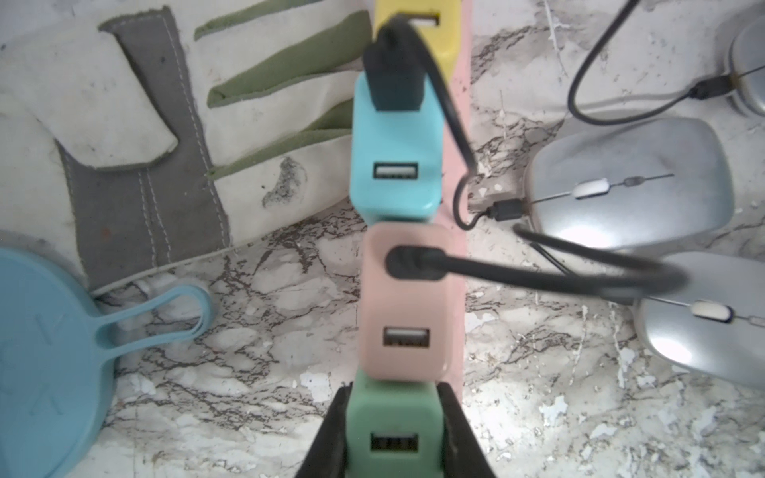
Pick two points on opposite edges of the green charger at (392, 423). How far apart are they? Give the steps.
Actual span ≈ 2.5 cm
Opposite edges: (346, 423), (444, 423)
Apparent span = 444 - 346 = 98 px
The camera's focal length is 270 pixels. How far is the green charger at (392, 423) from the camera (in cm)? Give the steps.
Distance from the camera = focal length * actual span / apparent span = 270 * 2.5 / 98 = 6.9 cm
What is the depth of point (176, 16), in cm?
14.5
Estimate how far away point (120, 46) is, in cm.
14.2
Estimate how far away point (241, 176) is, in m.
0.14
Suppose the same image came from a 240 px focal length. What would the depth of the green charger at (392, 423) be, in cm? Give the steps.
Distance from the camera = focal length * actual span / apparent span = 240 * 2.5 / 98 = 6.1 cm
